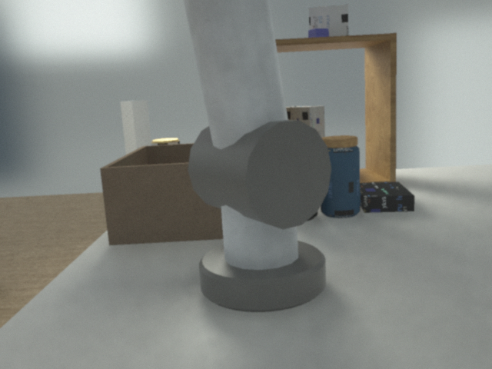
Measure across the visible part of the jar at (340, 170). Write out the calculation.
True span ≈ 13.8 cm
Edges: (340, 135), (340, 217)
Apparent span = 217 - 135 = 82 px
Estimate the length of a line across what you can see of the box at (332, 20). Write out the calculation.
True span ≈ 8.4 cm
Edges: (309, 20), (347, 20)
Apparent span = 347 - 309 = 38 px
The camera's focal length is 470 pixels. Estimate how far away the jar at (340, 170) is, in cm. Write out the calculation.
Depth = focal length · true span / apparent span = 470 · 13.8 / 82 = 79.1 cm
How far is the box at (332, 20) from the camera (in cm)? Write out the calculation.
Depth = focal length · true span / apparent span = 470 · 8.4 / 38 = 103.9 cm
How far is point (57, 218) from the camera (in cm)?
451.6
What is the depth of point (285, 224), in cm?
47.0
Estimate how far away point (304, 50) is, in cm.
110.5
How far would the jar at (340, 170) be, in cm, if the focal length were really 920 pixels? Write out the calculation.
Depth = focal length · true span / apparent span = 920 · 13.8 / 82 = 154.8 cm
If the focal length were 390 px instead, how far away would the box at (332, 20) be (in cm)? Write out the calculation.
Depth = focal length · true span / apparent span = 390 · 8.4 / 38 = 86.2 cm
